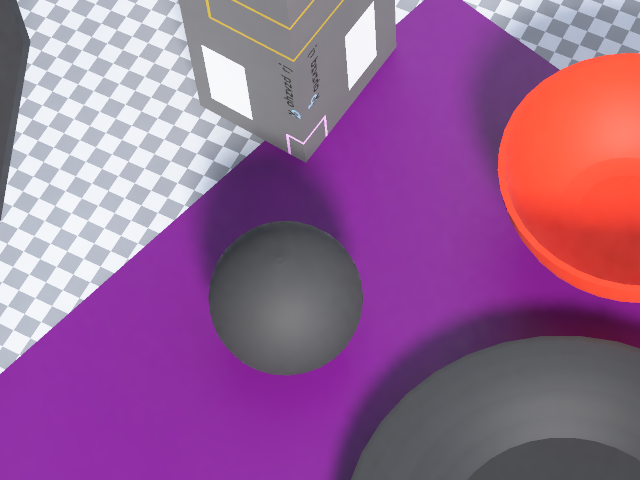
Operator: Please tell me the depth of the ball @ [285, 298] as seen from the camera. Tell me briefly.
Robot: About 71.8 cm from the camera.
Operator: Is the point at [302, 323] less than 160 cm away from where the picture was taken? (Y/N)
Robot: Y
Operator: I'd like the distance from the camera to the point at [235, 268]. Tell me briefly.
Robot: The point at [235, 268] sits about 72.9 cm away.
